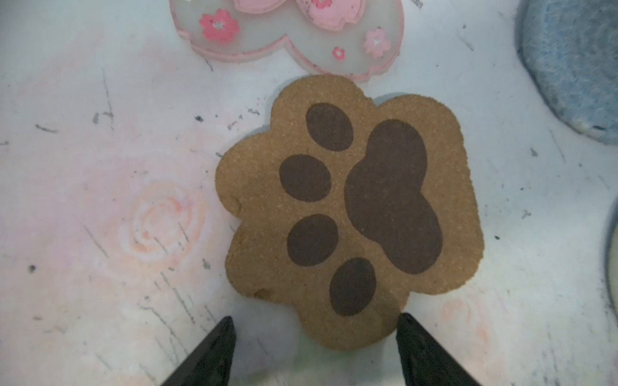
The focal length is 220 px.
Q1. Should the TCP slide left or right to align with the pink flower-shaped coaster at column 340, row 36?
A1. right

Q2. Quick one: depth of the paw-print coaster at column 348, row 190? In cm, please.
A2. 10.5

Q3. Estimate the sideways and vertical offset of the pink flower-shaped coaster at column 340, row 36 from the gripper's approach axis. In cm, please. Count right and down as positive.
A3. 1.4, -10.9

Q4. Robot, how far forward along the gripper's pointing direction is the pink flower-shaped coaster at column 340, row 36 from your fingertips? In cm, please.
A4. 8.0

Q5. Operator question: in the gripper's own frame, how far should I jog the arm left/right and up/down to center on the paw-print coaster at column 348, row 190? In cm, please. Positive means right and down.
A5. 1.7, -4.4

